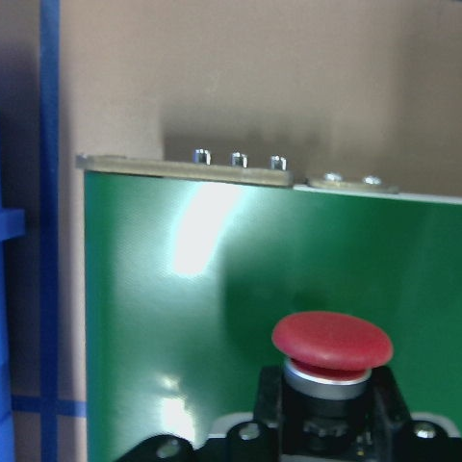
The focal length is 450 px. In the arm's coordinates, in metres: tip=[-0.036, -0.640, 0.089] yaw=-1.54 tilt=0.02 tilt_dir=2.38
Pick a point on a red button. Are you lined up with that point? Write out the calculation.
Red button: at (331, 343)
Spot straight below the gripper: (331, 392)
Gap right in the image ~ 0.000 m
Gap up in the image ~ 0.022 m
Image right, in the arm's axes = (cos(yaw), sin(yaw)) = (cos(-1.54), sin(-1.54)) = (0.031, -1.000)
Image up, in the arm's axes = (-sin(yaw), cos(yaw)) = (1.000, 0.031)
Move = gap right * image right + gap up * image up = 0.000 * (0.031, -1.000) + 0.022 * (1.000, 0.031) = (0.022, 0.001) m
New position = tip + move = (-0.036, -0.640) + (0.022, 0.001) = (-0.014, -0.639) m
Length of the move = sqrt(0.022**2 + 0.001**2) = 0.022 m
Lined up (within 0.02 m)? 0.022 >= 0.02, so no
